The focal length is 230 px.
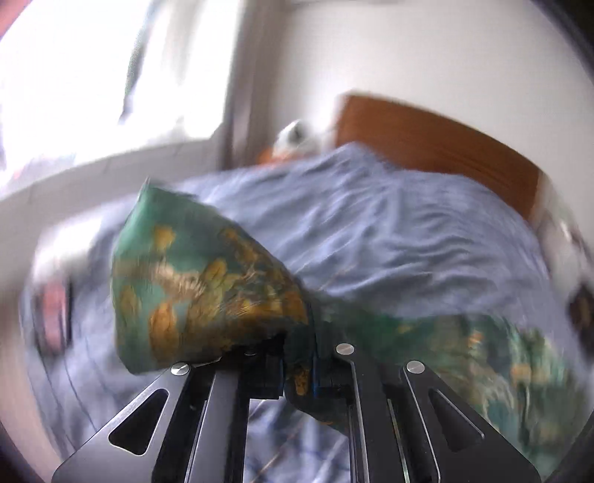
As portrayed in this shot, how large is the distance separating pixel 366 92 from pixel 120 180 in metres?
2.085

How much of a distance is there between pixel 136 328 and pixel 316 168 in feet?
3.737

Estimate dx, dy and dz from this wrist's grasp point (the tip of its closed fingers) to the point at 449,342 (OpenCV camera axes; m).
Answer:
(0.228, 0.106, 0.130)

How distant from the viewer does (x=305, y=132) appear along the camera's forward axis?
1907mm

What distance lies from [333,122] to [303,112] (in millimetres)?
336

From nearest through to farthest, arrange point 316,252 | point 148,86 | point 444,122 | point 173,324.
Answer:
point 173,324 → point 316,252 → point 444,122 → point 148,86

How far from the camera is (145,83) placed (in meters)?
1.435

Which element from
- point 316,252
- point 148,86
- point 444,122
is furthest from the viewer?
point 148,86

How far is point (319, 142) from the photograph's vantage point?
6.421 feet

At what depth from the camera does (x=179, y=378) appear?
0.187 ft

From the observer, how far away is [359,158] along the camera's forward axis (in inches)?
52.55

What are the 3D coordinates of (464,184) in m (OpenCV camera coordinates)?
(1.063, -0.391, 1.115)

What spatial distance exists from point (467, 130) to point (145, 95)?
9.238 feet

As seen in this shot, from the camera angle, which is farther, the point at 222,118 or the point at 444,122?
the point at 222,118

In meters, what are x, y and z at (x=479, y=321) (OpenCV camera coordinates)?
(0.337, 0.135, 0.304)

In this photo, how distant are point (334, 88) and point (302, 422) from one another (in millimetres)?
2202

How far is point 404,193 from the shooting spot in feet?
3.638

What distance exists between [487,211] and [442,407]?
57.60 inches

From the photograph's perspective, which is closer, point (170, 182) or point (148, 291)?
point (148, 291)

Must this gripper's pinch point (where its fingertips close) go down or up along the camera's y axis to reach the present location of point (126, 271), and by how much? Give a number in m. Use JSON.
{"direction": "up", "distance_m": 0.025}

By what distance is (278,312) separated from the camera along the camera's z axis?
7.6cm

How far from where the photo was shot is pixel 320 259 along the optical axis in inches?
16.39

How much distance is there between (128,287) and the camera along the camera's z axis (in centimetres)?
7.3

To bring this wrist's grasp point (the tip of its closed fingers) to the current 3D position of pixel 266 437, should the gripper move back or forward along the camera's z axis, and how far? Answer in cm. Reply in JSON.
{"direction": "forward", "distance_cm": 3.6}

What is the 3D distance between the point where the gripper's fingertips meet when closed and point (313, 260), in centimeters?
28.0

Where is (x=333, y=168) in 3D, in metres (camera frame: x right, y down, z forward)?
(0.211, -0.425, 1.188)

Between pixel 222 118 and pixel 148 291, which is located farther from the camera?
pixel 222 118
